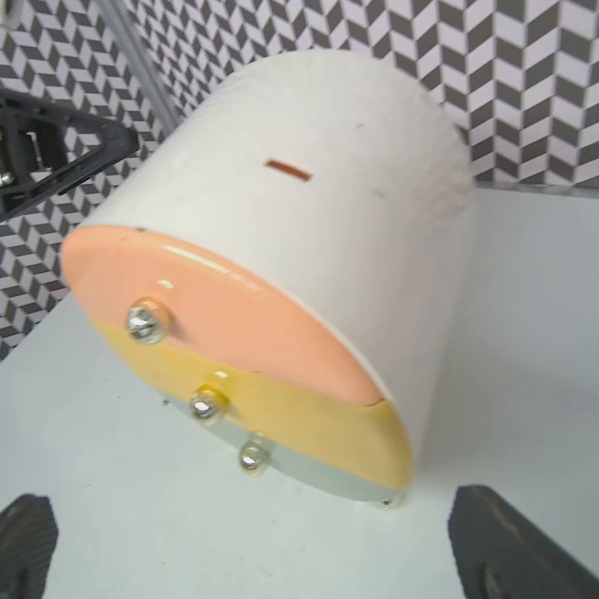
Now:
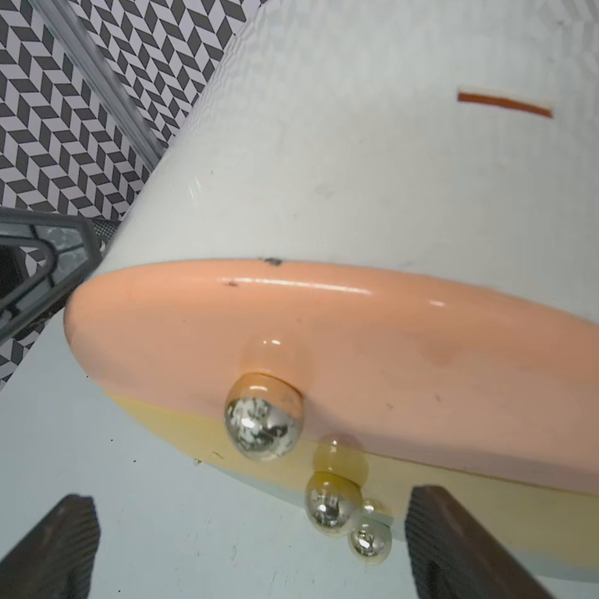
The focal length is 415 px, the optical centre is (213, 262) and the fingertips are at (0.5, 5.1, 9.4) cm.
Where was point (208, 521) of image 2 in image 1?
[162, 446]
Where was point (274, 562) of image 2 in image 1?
[199, 479]
